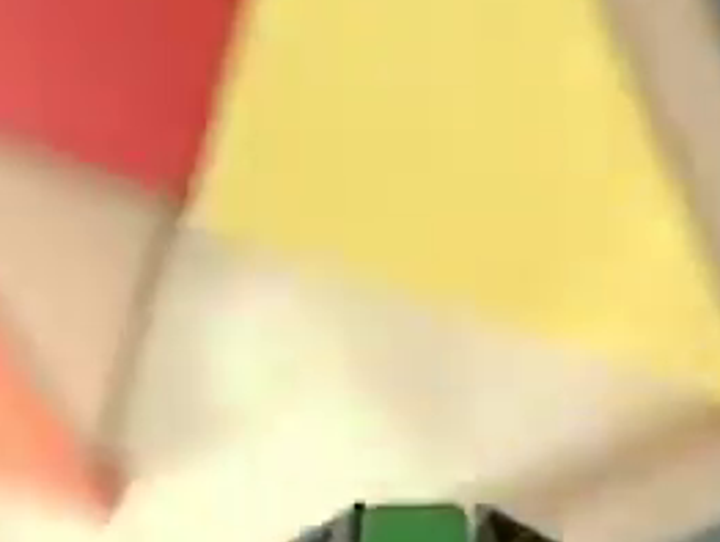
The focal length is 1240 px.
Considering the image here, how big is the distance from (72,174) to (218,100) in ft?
0.063

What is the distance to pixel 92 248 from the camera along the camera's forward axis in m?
0.151

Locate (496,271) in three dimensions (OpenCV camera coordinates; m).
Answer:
(0.016, 0.000, 0.145)

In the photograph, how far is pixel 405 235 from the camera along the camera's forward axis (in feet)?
0.474

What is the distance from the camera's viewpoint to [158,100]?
0.468 feet

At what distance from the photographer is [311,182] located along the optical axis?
14.4 centimetres

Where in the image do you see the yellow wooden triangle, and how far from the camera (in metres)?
(452, 119), 0.140 metres

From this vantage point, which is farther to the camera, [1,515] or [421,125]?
[1,515]

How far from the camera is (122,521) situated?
0.167 meters

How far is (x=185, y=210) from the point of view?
14.8 cm

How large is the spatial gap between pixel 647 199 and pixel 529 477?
0.039 metres

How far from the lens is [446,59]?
13.8cm

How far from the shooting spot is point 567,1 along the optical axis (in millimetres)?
135

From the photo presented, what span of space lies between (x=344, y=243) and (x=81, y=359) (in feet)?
0.117

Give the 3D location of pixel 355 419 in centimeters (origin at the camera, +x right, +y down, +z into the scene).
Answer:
(-0.1, 1.9, 15.9)

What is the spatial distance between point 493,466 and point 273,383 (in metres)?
0.030
